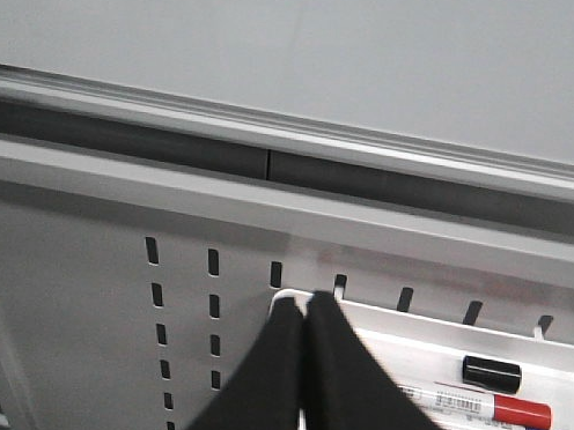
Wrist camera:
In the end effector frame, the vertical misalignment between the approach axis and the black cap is 15.2 cm down.
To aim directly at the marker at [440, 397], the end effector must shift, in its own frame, down.
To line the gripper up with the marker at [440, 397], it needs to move 7.7 cm to the right.
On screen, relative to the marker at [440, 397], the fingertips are higher.
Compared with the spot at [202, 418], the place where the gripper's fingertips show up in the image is higher.
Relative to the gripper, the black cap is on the right.
